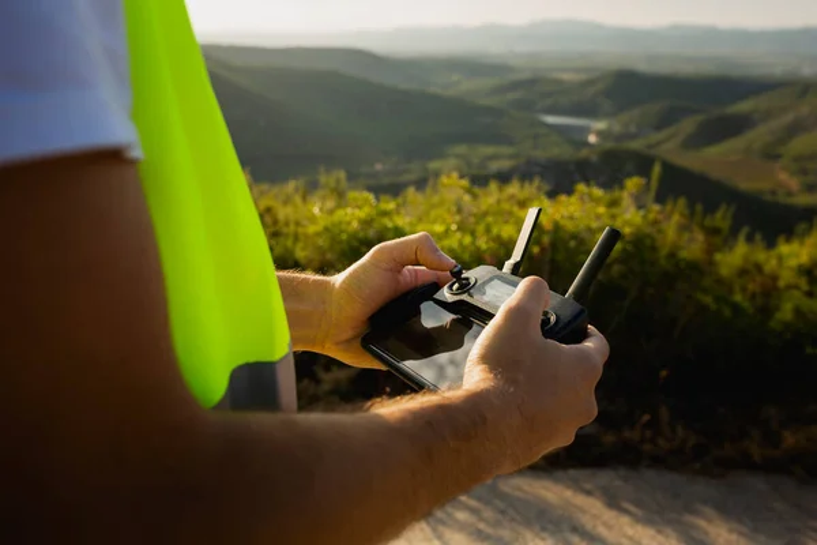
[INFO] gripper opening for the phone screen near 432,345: 7 cm
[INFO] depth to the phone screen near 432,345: 76 cm
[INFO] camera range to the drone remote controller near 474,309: 77 cm
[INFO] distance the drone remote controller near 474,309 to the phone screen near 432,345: 4 cm
